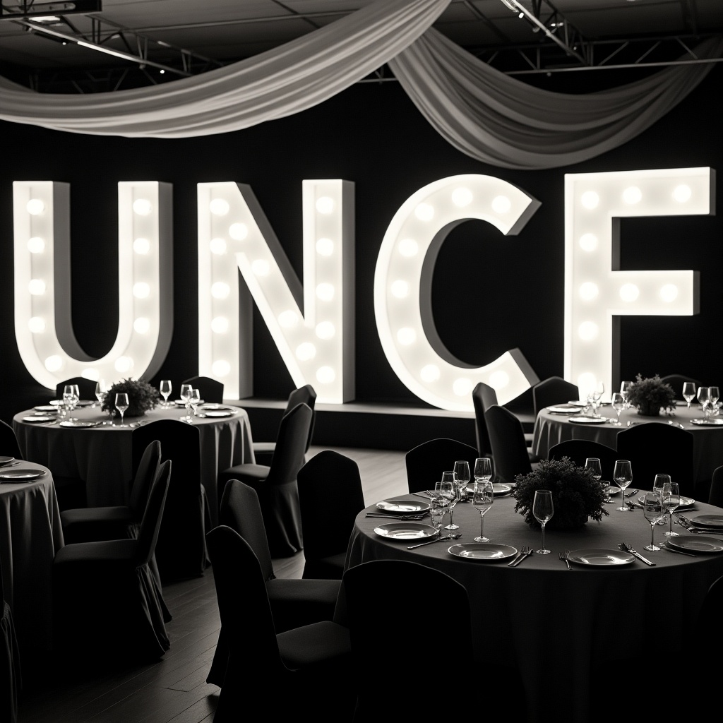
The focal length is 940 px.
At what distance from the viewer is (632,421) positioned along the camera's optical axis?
6312mm

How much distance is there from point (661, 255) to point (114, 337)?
6.38 metres

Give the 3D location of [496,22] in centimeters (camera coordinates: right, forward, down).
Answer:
(126, 873, -316)

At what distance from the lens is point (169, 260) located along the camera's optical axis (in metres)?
10.8

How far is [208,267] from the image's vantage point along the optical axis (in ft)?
33.6

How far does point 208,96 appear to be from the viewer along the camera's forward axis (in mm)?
5719

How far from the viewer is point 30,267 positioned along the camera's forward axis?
36.2 ft

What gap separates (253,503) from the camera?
389cm

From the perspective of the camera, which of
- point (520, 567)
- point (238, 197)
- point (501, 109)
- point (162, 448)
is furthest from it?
point (238, 197)

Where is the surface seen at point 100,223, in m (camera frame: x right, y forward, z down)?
(-3.16, 11.32, -1.67)

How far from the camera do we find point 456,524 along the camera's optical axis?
3723mm

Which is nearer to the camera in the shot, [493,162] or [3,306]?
[493,162]

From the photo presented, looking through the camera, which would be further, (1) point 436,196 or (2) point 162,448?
(1) point 436,196

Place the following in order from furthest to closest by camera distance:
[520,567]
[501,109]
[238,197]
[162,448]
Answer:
[238,197]
[501,109]
[162,448]
[520,567]

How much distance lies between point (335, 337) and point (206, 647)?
559cm

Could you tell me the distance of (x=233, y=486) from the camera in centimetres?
375

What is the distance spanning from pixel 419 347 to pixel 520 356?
1020 millimetres

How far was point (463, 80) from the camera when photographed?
25.1ft

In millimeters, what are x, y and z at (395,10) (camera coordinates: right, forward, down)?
(181, 5047, -1896)

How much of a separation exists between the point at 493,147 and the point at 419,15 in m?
3.32

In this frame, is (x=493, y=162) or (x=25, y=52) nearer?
(x=493, y=162)

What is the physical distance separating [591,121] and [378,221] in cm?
265

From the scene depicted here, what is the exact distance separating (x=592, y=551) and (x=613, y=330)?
5.81 meters
